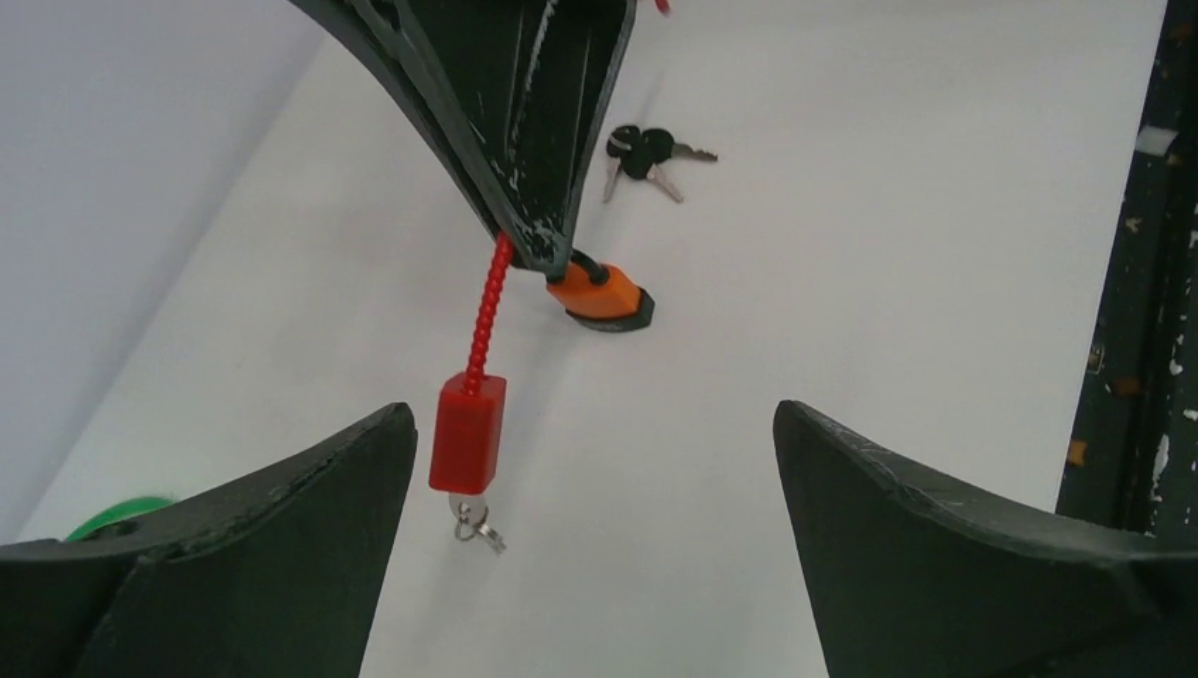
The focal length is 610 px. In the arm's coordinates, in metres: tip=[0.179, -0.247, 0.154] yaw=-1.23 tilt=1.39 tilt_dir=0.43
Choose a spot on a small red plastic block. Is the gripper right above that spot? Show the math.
Small red plastic block: at (468, 413)
Where the gripper would land: (744, 517)
Error right in the picture ≈ -0.045 m
Error up in the picture ≈ 0.011 m
Picture right, in the arm's axes = (cos(yaw), sin(yaw)) = (cos(-1.23), sin(-1.23)) = (0.334, -0.942)
Picture up, in the arm's axes = (-sin(yaw), cos(yaw)) = (0.942, 0.334)
Move = error right · picture right + error up · picture up = -0.045 · (0.334, -0.942) + 0.011 · (0.942, 0.334) = (-0.005, 0.046) m
Target = tip + move = (0.179, -0.247) + (-0.005, 0.046) = (0.174, -0.201) m
Distance to move = √((-0.005)² + 0.046²) = 0.046 m
Lined up (within 0.02 m)? 0.046 ≥ 0.02, so no
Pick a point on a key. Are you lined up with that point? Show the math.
Key: at (667, 149)
Where the gripper would land: (744, 517)
Error right in the picture ≈ -0.019 m
Error up in the picture ≈ 0.216 m
Picture right, in the arm's axes = (cos(yaw), sin(yaw)) = (cos(-1.23), sin(-1.23)) = (0.334, -0.942)
Picture up, in the arm's axes = (-sin(yaw), cos(yaw)) = (0.942, 0.334)
Move = error right · picture right + error up · picture up = -0.019 · (0.334, -0.942) + 0.216 · (0.942, 0.334) = (0.197, 0.090) m
Target = tip + move = (0.179, -0.247) + (0.197, 0.090) = (0.376, -0.157) m
Distance to move = √(0.197² + 0.090²) = 0.217 m
Lined up (within 0.02 m)? 0.217 ≥ 0.02, so no
